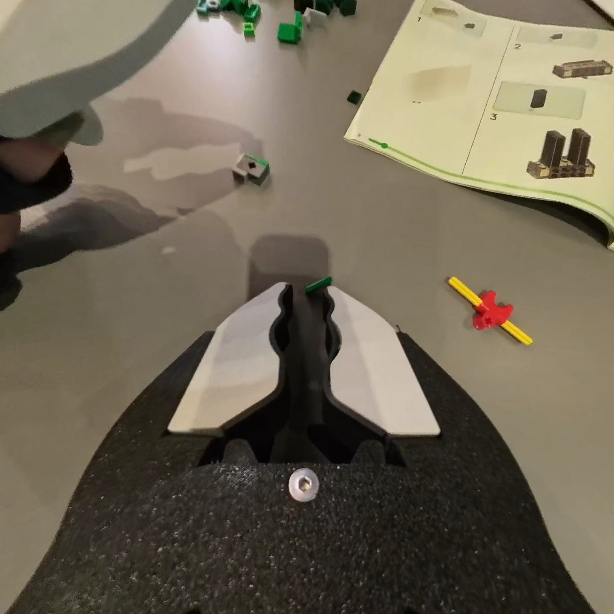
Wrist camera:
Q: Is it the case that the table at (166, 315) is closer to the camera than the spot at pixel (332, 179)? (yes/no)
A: yes
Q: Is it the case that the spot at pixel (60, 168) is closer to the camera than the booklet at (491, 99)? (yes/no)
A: yes
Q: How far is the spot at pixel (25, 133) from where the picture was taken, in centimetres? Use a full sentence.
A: Looking through the camera, the spot at pixel (25, 133) is about 6.2 centimetres away.
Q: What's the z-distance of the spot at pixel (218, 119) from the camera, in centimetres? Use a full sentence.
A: The spot at pixel (218, 119) appears at a camera distance of 17.7 centimetres.
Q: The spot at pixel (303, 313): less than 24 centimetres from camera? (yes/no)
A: yes
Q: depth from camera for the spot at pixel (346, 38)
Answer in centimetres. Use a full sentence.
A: Seen from the camera, the spot at pixel (346, 38) lies at a depth of 20.4 centimetres.
